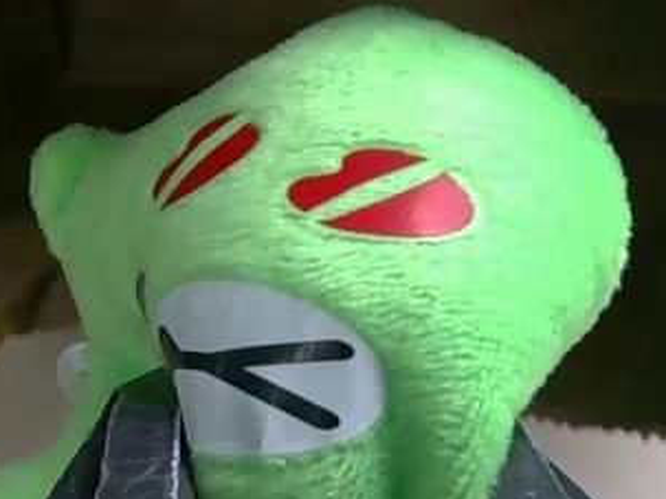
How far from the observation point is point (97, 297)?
0.11 meters

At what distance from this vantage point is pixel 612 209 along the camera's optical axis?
8.7cm

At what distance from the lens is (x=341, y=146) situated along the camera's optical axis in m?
0.08

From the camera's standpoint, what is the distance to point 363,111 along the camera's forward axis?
0.08 m

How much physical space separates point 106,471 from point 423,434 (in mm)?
25

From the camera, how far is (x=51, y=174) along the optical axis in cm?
12.5

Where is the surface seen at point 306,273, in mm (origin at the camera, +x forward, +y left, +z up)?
(70, 2, -2)

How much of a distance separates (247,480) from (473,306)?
0.074 ft

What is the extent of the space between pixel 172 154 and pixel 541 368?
0.137 feet

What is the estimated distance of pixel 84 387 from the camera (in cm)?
11.5

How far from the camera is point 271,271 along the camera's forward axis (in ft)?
0.23

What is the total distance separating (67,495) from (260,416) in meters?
0.02

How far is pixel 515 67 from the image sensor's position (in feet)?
0.31

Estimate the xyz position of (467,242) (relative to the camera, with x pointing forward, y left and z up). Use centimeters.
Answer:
(7.2, -1.1, 0.0)

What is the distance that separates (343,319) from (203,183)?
0.071 ft

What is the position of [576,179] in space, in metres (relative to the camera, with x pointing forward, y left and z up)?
(0.084, -0.022, 0.006)

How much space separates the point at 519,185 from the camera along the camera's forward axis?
0.08 metres
